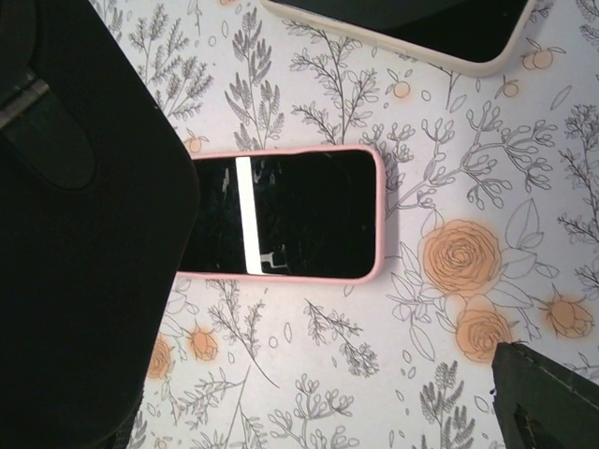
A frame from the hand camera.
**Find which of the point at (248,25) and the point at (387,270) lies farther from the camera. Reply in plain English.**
For the point at (248,25) versus the point at (387,270), the deeper object is the point at (248,25).

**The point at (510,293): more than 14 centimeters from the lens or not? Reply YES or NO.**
YES

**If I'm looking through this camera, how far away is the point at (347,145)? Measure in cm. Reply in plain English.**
Looking through the camera, the point at (347,145) is about 21.7 centimeters away.

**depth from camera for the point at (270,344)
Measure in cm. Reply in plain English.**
The point at (270,344) is at a depth of 23.8 centimeters.

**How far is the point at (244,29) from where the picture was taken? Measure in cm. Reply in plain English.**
The camera is separated from the point at (244,29) by 25.6 centimeters.

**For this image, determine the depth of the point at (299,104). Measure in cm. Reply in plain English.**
The camera is separated from the point at (299,104) by 24.0 centimeters.

